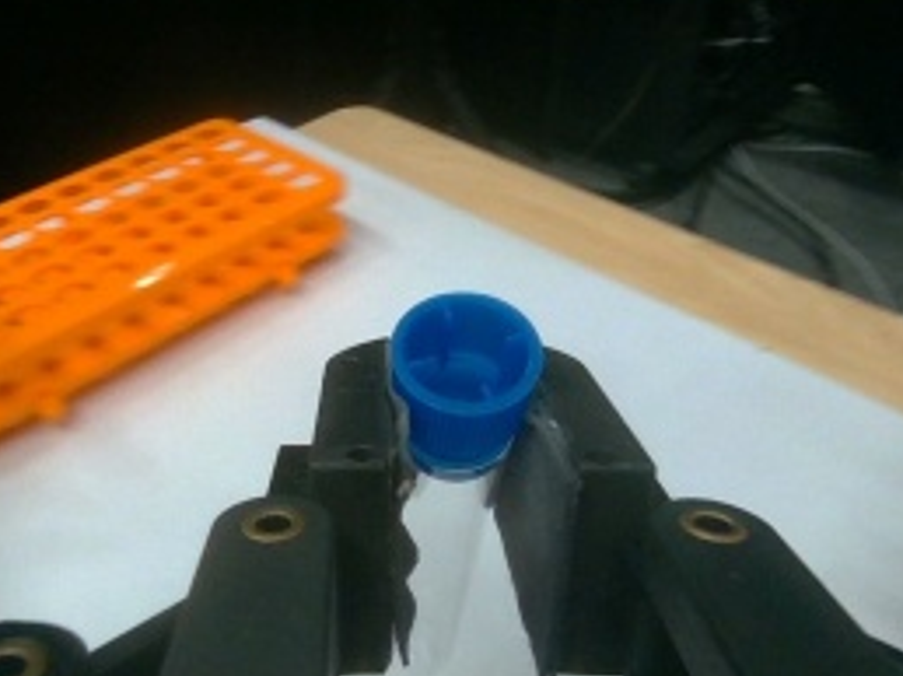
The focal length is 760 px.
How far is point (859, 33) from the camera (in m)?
1.555
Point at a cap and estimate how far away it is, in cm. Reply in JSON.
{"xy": [467, 376], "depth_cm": 9.1}
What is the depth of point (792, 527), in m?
0.285
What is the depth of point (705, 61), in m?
1.500
